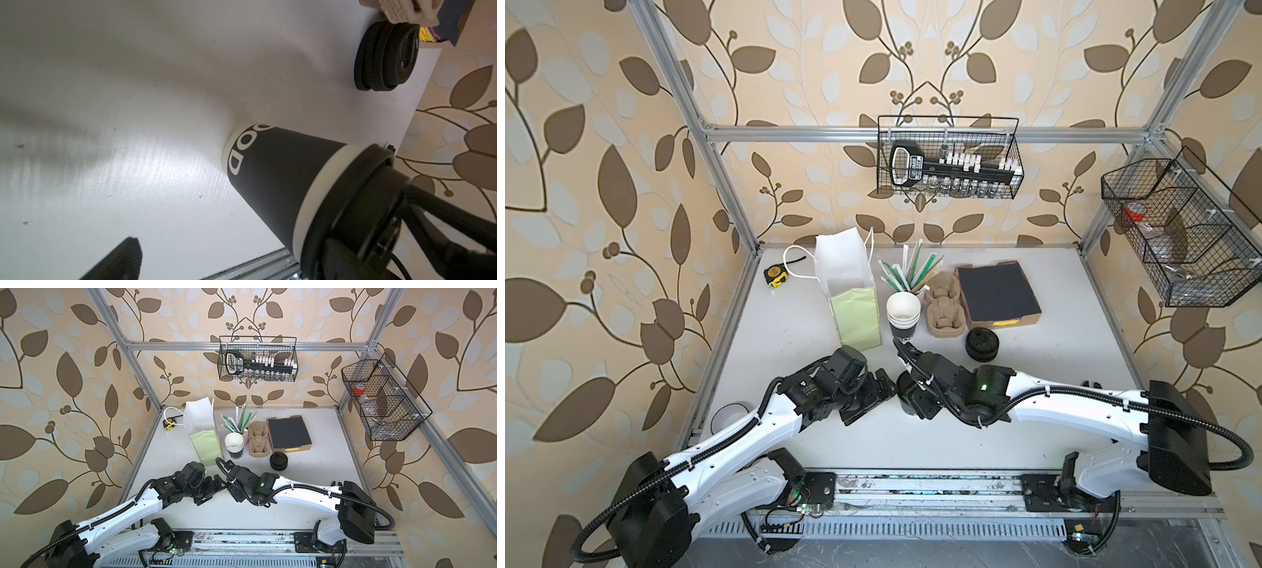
The horizontal and vertical correction to target the cup near (274, 182) is 2.8 cm to the right and 0.4 cm up.
Measured along the approach axis, the fingertips are short of the cup near (274, 182) by 4.2 cm.
